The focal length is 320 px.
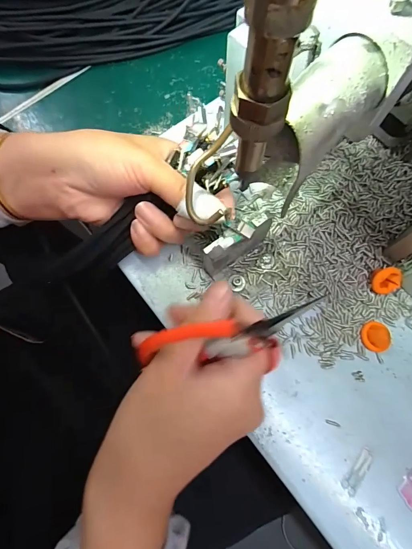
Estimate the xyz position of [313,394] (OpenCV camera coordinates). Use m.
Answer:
(0.070, 0.079, 0.211)

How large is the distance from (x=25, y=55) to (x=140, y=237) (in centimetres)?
24.3

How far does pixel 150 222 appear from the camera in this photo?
20.2 centimetres

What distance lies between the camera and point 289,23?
7.7 cm

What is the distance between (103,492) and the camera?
0.513 ft

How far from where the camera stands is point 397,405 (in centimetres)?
21.0

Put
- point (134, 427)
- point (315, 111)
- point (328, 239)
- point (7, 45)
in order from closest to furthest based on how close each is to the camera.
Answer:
1. point (315, 111)
2. point (134, 427)
3. point (328, 239)
4. point (7, 45)

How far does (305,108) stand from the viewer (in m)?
0.129

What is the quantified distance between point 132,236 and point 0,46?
256 millimetres

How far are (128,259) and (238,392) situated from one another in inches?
5.24

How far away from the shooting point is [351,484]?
0.647 ft

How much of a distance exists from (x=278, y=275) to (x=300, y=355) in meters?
0.057

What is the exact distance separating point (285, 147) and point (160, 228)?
88 millimetres

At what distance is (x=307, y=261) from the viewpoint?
235 millimetres

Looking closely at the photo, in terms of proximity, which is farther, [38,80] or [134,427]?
[38,80]

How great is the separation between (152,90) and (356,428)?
32.3 centimetres

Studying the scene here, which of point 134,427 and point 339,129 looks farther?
point 134,427

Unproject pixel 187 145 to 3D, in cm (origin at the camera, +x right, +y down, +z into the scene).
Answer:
(-1.1, -7.7, 19.2)

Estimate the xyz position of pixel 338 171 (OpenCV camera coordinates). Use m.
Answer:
(0.106, -0.082, 0.256)

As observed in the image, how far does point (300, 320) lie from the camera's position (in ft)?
0.738

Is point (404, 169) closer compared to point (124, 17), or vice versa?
point (404, 169)

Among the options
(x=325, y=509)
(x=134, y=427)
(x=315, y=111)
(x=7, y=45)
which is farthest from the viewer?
(x=7, y=45)

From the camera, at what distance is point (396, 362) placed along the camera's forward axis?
21.7 cm
